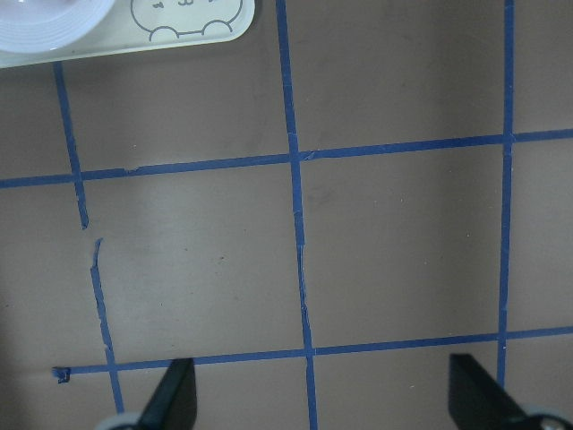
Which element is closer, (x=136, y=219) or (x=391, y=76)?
(x=391, y=76)

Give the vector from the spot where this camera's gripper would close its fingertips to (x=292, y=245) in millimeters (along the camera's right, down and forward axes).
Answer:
(-7, -22, 324)

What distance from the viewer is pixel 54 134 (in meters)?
0.456

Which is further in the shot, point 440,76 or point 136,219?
point 136,219

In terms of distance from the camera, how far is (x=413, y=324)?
0.505 metres

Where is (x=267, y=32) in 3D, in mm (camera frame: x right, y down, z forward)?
(-22, -191, 436)

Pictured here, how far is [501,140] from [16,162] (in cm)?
53.8

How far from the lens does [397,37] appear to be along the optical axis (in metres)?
0.437

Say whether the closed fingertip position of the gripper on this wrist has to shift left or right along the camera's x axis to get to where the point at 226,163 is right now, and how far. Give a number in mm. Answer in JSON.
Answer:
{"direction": "left", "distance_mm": 81}

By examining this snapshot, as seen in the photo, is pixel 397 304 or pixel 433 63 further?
pixel 397 304

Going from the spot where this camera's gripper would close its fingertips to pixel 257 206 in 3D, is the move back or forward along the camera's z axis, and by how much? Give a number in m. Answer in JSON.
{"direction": "forward", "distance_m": 0.314}

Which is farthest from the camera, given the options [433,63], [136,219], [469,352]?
[469,352]

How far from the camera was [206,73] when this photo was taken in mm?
444

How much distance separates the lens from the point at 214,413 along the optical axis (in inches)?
20.83

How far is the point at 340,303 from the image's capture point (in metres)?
0.499

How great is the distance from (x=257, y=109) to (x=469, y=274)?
311 millimetres

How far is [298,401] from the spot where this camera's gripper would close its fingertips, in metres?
0.408

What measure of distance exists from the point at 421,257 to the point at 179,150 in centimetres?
30.2

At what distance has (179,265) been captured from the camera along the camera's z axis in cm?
48.6

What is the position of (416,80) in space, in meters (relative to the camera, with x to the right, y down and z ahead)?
(0.137, -0.144, 0.446)

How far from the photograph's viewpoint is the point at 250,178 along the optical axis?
468 mm

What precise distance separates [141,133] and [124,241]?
125mm

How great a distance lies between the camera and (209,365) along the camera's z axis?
51.4 centimetres

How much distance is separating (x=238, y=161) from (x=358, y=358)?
0.281m

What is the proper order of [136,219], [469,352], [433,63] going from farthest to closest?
[469,352], [136,219], [433,63]

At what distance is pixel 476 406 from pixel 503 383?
47.8 centimetres

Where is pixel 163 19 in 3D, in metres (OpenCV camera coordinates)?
(-0.130, -0.203, 0.431)
